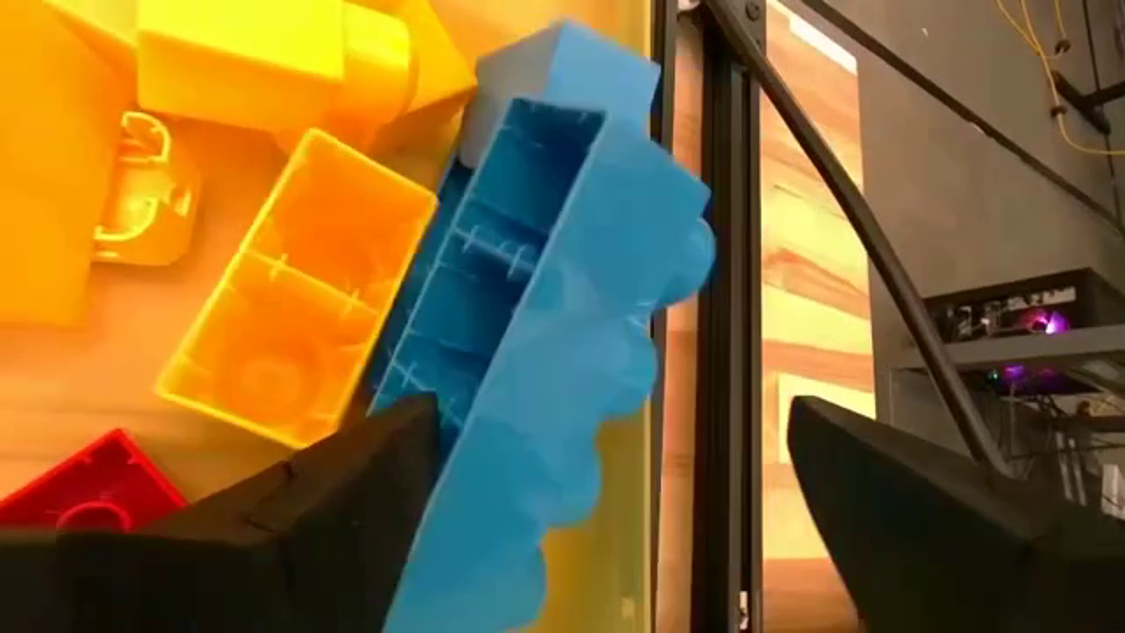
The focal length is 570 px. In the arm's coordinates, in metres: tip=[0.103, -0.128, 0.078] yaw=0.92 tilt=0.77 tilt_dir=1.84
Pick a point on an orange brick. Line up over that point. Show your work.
Orange brick: at (301, 289)
Going straight down, the gripper lands at: (615, 419)
Offset right in the image ≈ -0.053 m
Offset up in the image ≈ 0.027 m
Image right, in the arm's axes = (cos(yaw), sin(yaw)) = (cos(0.92), sin(0.92)) = (0.606, 0.796)
Image up, in the arm's axes = (-sin(yaw), cos(yaw)) = (-0.796, 0.606)
Move = offset right × image right + offset up × image up = -0.053 × (0.606, 0.796) + 0.027 × (-0.796, 0.606) = (-0.054, -0.026) m
New position = tip + move = (0.103, -0.128) + (-0.054, -0.026) = (0.049, -0.154) m
Distance to move = √((-0.054)² + (-0.026)²) = 0.060 m
Lined up before moving (within 0.02 m)? 0.060 ≥ 0.02, so no
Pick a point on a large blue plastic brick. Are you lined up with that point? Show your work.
Large blue plastic brick: at (547, 334)
Going straight down, the gripper lands at: (615, 419)
Offset right in the image ≈ -0.017 m
Offset up in the image ≈ 0.014 m
Image right, in the arm's axes = (cos(yaw), sin(yaw)) = (cos(0.92), sin(0.92)) = (0.606, 0.796)
Image up, in the arm's axes = (-sin(yaw), cos(yaw)) = (-0.796, 0.606)
Move = offset right × image right + offset up × image up = -0.017 × (0.606, 0.796) + 0.014 × (-0.796, 0.606) = (-0.021, -0.005) m
New position = tip + move = (0.103, -0.128) + (-0.021, -0.005) = (0.082, -0.133) m
Distance to move = √((-0.021)² + (-0.005)²) = 0.022 m
Lined up (within 0.02 m)? 0.022 ≥ 0.02, so no
